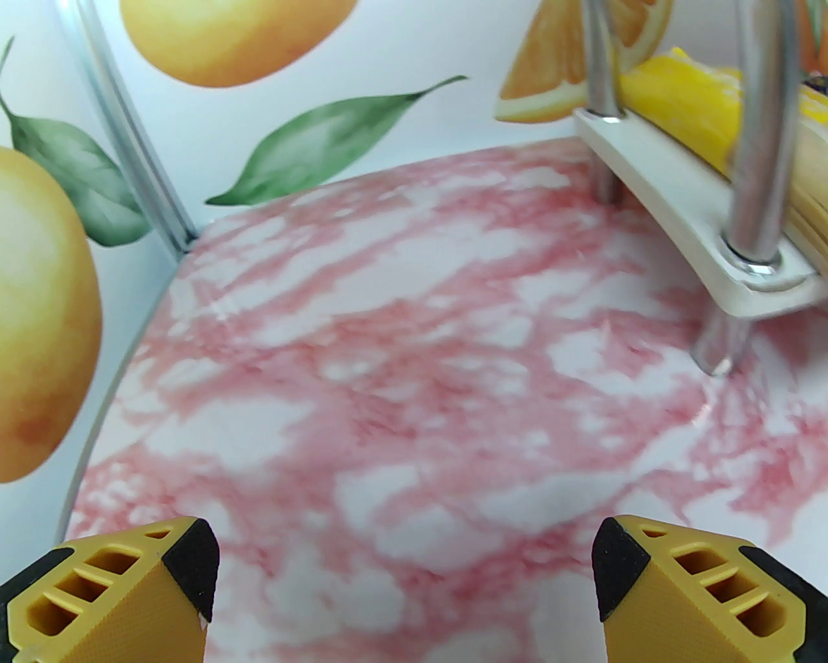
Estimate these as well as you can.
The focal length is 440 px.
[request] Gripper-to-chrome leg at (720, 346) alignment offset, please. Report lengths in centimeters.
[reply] Right by 14.6 cm, up by 0.9 cm.
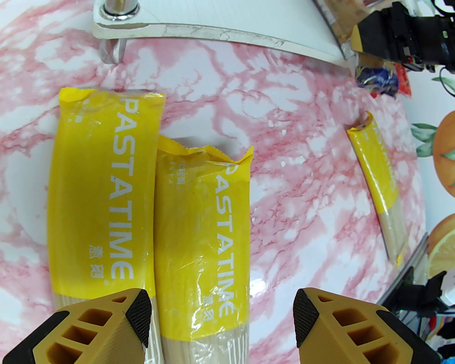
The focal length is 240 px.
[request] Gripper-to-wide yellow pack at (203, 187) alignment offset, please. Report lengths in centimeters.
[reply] Left by 0.3 cm, up by 0.0 cm.
